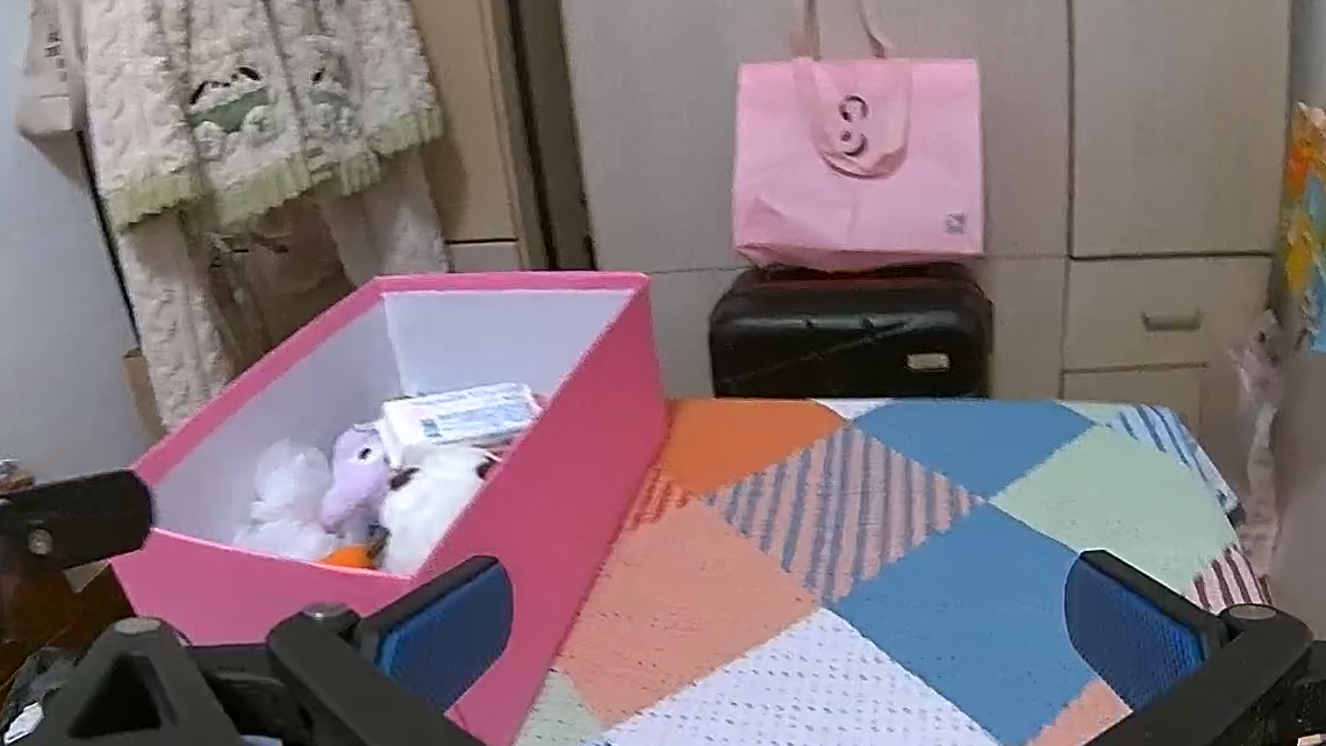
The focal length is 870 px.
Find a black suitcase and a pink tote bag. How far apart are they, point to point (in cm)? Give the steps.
Black suitcase: pixel (789, 334), depth ≈ 106.9 cm
Pink tote bag: pixel (854, 156), depth ≈ 107.2 cm
Offset in the image plane ≈ 24.0 cm
Depth offset = 107.2 - 106.9 = 0.3 cm
Distance = √(offset in the image plane² + depth offset²) = √(24.0² + 0.3²) = 24.0 cm
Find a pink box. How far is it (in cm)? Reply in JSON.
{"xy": [195, 475], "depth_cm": 37.8}
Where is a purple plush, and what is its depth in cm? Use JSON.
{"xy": [357, 492], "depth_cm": 41.0}
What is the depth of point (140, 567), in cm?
30.5
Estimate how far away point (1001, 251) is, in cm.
123.3
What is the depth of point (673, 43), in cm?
113.5
